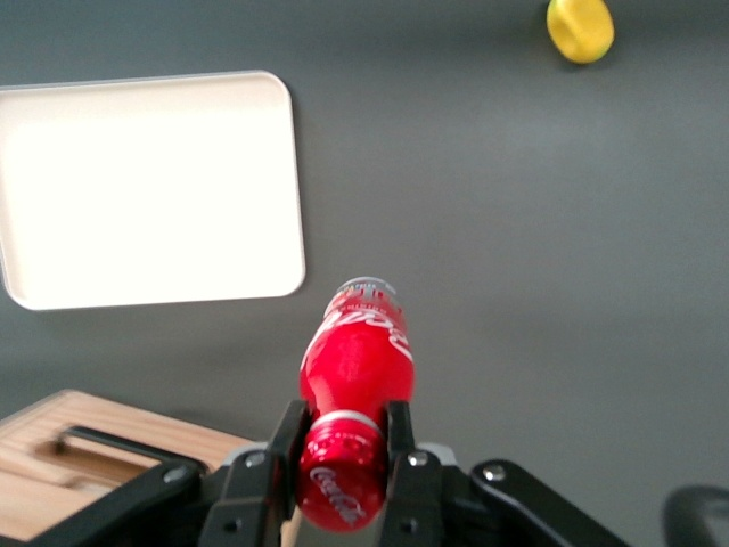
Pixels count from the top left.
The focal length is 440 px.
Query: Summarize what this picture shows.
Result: A black gripper holds a red Coca-Cola bottle above a grey surface, with a white tray, a yellow object and a wooden item with a black handle nearby.
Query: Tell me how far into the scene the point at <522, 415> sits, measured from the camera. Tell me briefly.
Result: About 0.568 metres from the camera.
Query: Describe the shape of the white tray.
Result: Rectangular with rounded corners
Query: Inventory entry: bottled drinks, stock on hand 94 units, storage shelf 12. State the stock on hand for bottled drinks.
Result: 94 units
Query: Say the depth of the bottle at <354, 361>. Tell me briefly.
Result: 0.169 metres.
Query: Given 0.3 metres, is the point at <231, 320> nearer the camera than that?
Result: no
